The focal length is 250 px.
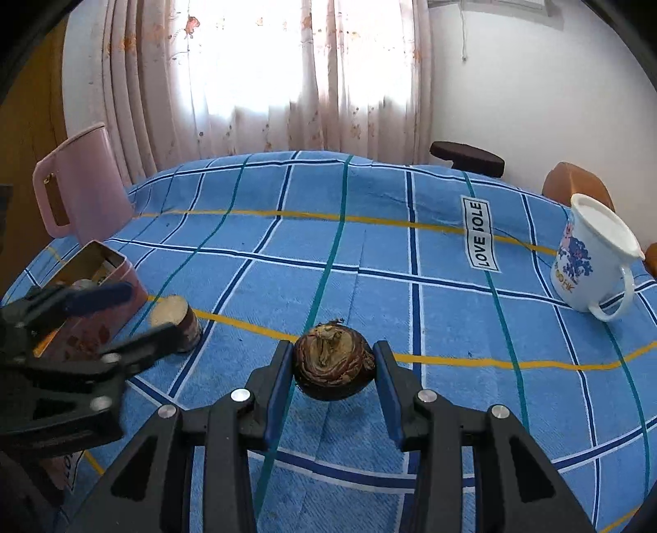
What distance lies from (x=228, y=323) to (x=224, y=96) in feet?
3.71

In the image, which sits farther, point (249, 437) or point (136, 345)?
point (136, 345)

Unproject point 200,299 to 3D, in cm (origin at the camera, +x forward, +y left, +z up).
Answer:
(19.7, 11.3, -1.5)

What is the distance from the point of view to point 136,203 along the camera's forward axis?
1.261 ft

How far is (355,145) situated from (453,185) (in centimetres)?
142.5

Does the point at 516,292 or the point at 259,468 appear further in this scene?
the point at 516,292

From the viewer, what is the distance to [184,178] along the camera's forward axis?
1.127 feet

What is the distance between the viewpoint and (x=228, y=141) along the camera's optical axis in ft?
3.11

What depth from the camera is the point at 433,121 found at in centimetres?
186.1

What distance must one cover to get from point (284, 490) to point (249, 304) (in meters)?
0.14

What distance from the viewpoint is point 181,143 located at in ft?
2.57

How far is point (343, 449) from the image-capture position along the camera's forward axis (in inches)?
4.35

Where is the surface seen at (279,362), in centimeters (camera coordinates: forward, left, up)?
(9.7, 2.1, -3.3)

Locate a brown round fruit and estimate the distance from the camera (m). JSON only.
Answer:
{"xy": [334, 366], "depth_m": 0.101}

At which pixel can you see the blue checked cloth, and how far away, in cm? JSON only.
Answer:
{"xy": [411, 254], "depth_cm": 23.1}

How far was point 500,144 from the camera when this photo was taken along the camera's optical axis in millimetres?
1557

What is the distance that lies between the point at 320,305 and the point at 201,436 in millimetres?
136

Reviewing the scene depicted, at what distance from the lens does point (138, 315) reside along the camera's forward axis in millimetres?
184

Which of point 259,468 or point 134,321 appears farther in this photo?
point 134,321
